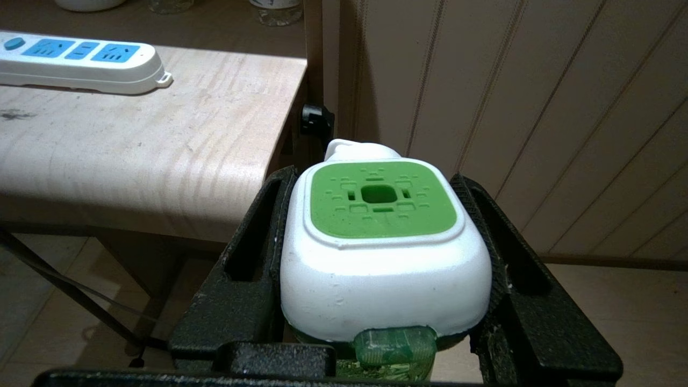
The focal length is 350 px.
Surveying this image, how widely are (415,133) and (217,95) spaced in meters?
0.41

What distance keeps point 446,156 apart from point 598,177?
0.959 feet

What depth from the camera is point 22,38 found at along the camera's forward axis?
1.023 ft

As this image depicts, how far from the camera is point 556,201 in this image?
732 millimetres

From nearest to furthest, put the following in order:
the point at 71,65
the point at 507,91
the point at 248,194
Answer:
the point at 248,194 < the point at 71,65 < the point at 507,91

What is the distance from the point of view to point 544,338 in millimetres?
65

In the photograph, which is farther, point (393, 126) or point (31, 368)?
point (31, 368)

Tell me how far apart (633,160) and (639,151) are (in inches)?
0.86

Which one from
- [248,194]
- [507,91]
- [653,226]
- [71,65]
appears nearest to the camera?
[248,194]

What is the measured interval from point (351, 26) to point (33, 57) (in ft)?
1.22

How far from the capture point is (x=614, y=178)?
0.66 metres

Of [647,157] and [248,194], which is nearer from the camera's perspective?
[248,194]

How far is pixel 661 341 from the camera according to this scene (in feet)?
2.78

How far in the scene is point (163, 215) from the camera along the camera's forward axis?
0.838 feet

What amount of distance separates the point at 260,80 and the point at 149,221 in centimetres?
16.7

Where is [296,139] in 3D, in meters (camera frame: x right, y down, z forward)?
(-0.048, -0.054, 0.341)

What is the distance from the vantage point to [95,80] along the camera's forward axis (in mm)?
307

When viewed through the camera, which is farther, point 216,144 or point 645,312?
point 645,312

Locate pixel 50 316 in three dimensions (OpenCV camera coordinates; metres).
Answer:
(-0.746, 0.308, 0.873)

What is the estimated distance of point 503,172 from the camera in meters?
0.70

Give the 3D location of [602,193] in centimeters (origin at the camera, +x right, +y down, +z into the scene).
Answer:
(51.9, -0.4, 69.6)

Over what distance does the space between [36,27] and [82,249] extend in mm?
783

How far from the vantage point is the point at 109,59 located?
0.30 metres
